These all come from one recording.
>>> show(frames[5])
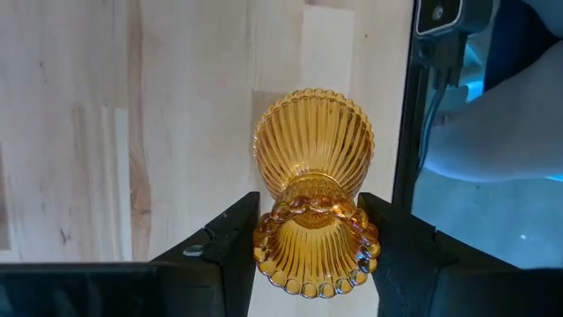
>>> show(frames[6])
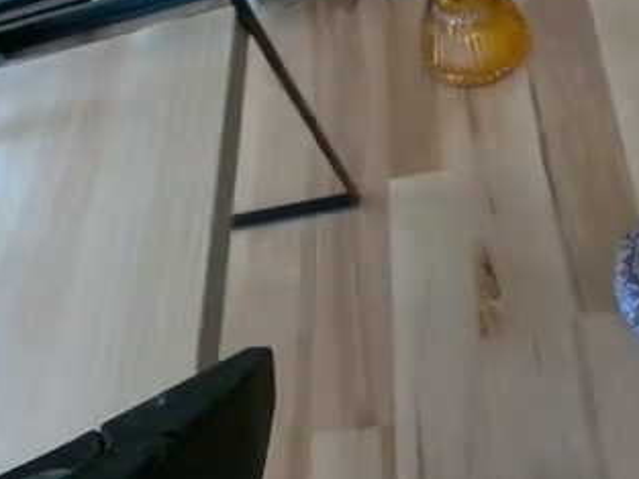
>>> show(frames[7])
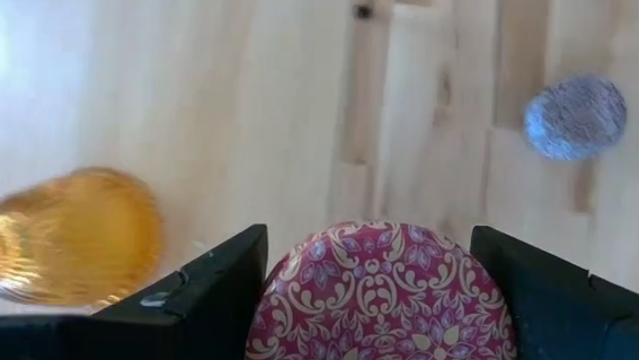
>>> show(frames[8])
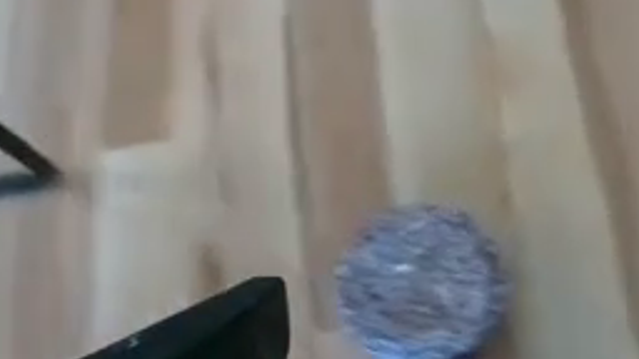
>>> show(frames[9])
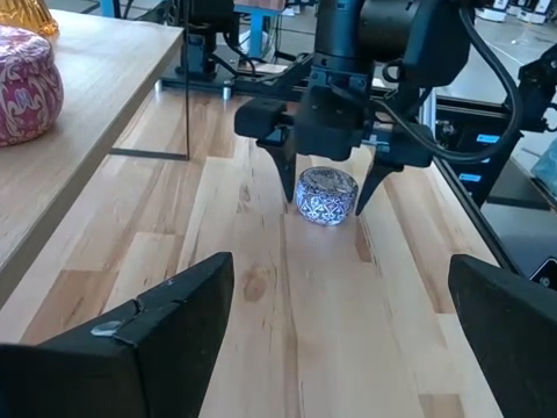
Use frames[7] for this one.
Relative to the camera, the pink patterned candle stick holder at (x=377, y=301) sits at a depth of 0.073 m.
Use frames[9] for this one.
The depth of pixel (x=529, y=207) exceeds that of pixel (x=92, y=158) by 1.937 m.
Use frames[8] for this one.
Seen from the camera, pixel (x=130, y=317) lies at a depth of 0.365 m.
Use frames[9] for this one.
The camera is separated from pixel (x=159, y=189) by 0.408 m.
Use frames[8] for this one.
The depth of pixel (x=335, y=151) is 0.373 m.
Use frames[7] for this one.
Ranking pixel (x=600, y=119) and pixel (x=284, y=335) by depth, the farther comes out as pixel (x=600, y=119).
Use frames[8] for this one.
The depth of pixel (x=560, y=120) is 0.349 m.
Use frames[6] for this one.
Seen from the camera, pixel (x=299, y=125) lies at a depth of 0.435 m.
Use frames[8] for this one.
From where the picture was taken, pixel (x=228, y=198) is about 0.377 m away.
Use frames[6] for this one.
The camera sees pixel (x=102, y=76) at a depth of 0.280 m.
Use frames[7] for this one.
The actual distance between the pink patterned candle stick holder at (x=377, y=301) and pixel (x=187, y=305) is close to 0.036 m.
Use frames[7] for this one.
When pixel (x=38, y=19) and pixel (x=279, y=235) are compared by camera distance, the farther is pixel (x=38, y=19).
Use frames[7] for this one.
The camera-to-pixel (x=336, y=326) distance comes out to 0.072 m.
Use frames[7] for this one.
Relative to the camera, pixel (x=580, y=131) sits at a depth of 0.252 m.
